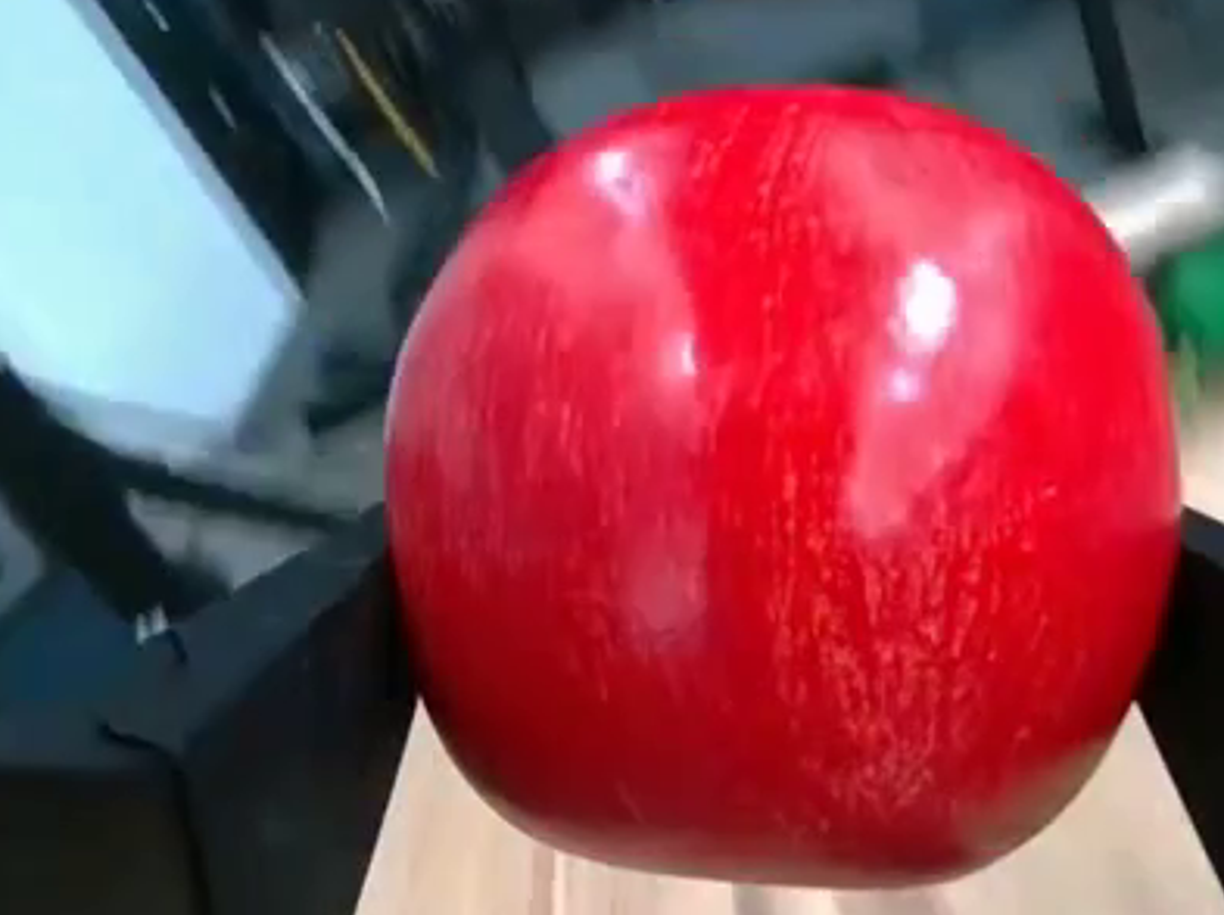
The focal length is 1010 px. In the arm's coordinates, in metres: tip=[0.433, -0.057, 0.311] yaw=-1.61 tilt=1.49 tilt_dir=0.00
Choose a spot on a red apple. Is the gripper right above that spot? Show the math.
Red apple: at (783, 490)
Going straight down, the gripper lands at: (775, 535)
Offset right in the image ≈ 0.007 m
Offset up in the image ≈ -0.028 m, after correcting for the viewing angle (in raw pixels, the point is above the landing spot)
Image right, in the arm's axes = (cos(yaw), sin(yaw)) = (cos(-1.61), sin(-1.61)) = (-0.039, -0.999)
Image up, in the arm's axes = (-sin(yaw), cos(yaw)) = (0.999, -0.039)
Move = offset right * image right + offset up * image up = 0.007 * (-0.039, -0.999) + (-0.028) * (0.999, -0.039) = (-0.028, -0.006) m
Target = tip + move = (0.433, -0.057) + (-0.028, -0.006) = (0.405, -0.063) m
Distance to move = sqrt((-0.028)^2 + (-0.006)^2) = 0.029 m
Lined up (within 0.02 m)? 0.029 >= 0.02, so no
